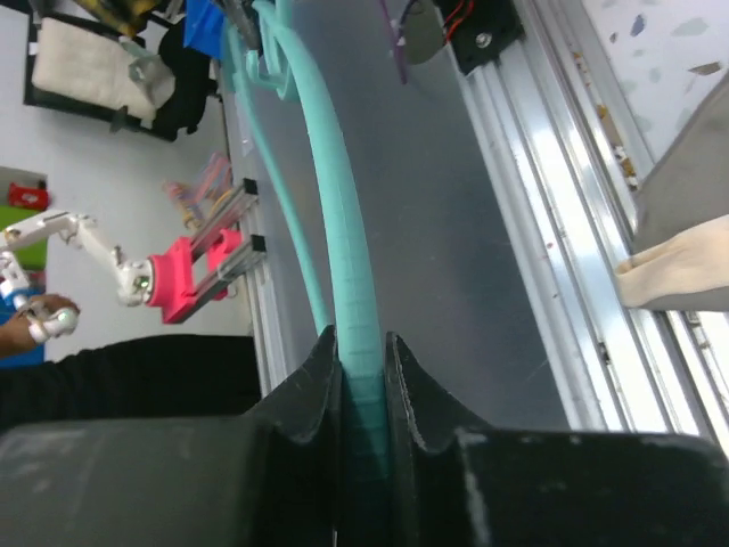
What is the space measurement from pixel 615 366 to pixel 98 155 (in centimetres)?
250.0

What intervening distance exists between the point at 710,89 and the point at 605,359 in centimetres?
20.6

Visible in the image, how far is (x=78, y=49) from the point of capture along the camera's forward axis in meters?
1.960

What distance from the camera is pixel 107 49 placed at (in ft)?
6.572

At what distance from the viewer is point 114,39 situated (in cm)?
201.3

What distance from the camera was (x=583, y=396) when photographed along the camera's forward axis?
1.177 ft

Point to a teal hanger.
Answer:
(342, 205)

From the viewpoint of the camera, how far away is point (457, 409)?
81 millimetres

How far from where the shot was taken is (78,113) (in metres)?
2.046

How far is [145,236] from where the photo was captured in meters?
2.211

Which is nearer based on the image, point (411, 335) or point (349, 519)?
point (349, 519)

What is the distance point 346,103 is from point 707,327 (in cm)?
48.6

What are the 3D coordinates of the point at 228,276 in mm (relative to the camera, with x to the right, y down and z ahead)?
(-265, -7, 818)

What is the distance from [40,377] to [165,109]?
157.1 cm

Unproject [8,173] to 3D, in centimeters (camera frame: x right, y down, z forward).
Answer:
(-160.6, -46.9, 194.7)

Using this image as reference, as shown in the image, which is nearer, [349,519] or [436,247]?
[349,519]

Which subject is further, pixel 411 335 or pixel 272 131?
pixel 272 131

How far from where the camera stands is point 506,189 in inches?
16.49
